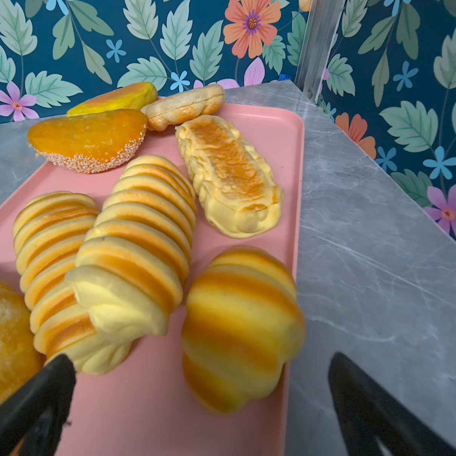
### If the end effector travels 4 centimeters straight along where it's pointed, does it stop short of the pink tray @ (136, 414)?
No

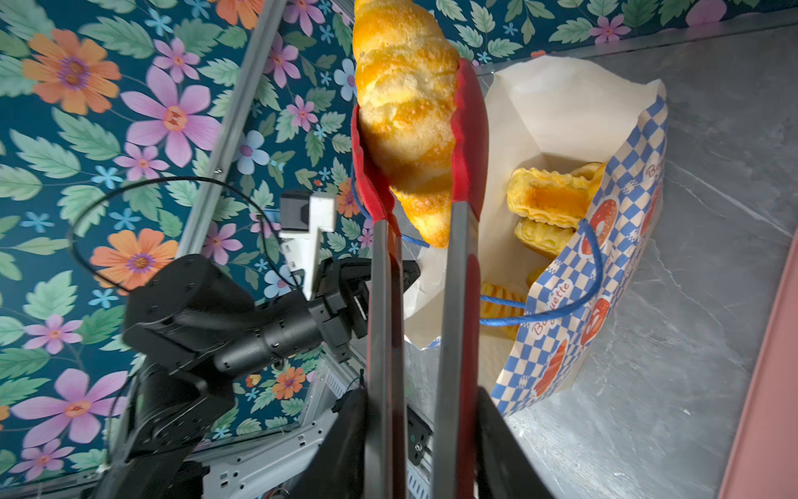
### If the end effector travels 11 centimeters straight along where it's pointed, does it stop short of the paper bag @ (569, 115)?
Yes

